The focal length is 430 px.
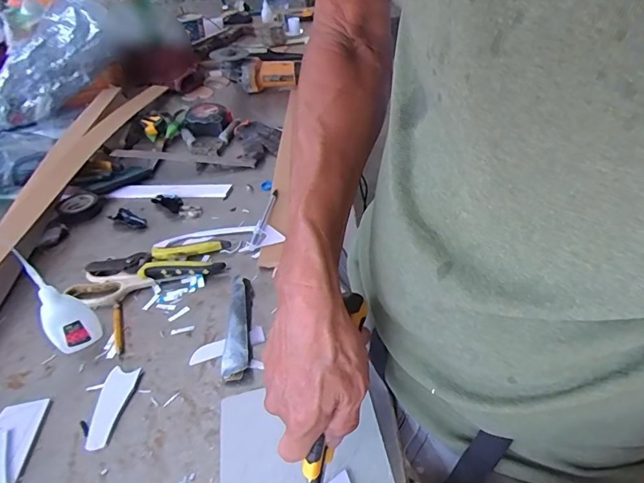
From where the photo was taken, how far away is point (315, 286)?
0.295m

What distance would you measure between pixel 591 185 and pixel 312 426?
0.758ft

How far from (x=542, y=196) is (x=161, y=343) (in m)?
0.441

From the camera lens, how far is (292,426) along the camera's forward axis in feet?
0.995

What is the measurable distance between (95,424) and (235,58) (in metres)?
0.862

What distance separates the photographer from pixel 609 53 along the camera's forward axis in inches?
5.15

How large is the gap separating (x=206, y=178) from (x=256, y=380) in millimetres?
435

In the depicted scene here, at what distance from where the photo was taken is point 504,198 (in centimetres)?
19.2

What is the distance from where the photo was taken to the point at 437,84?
0.213m

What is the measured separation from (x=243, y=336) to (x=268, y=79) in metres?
0.763

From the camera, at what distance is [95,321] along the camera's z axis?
1.664 feet

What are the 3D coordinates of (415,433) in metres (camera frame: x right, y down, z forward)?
(0.089, 0.180, 0.396)

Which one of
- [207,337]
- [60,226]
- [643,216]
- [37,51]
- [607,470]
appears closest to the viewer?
[643,216]

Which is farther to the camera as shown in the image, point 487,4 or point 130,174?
point 130,174

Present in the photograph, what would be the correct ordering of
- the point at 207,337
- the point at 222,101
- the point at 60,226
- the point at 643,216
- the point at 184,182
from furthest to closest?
the point at 222,101, the point at 184,182, the point at 60,226, the point at 207,337, the point at 643,216

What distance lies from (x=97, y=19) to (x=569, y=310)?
1.073 metres

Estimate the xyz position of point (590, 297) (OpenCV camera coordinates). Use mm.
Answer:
(124, 26, 184)

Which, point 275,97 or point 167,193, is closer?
point 167,193

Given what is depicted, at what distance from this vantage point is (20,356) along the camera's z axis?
514 mm

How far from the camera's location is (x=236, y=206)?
70.2cm

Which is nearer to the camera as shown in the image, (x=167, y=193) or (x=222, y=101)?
(x=167, y=193)

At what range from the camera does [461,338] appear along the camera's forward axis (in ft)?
0.827

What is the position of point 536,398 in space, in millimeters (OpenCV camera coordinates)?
(124, 91, 234)
